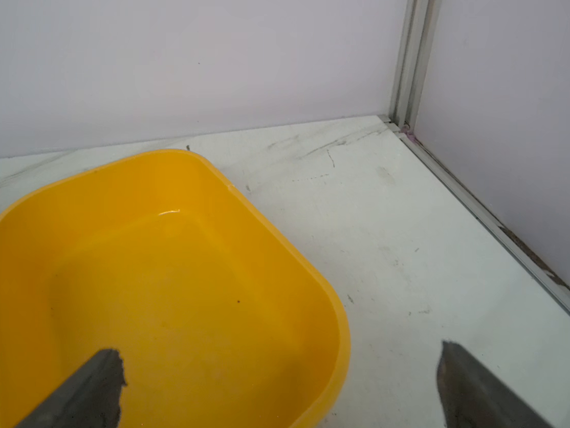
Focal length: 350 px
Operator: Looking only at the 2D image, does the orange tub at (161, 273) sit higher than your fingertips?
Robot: Yes
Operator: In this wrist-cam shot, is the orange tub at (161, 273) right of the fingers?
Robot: No
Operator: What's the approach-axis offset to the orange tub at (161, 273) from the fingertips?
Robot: 155 millimetres
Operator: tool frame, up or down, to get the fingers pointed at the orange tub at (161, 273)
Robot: Down
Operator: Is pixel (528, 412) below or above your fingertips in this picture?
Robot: Below
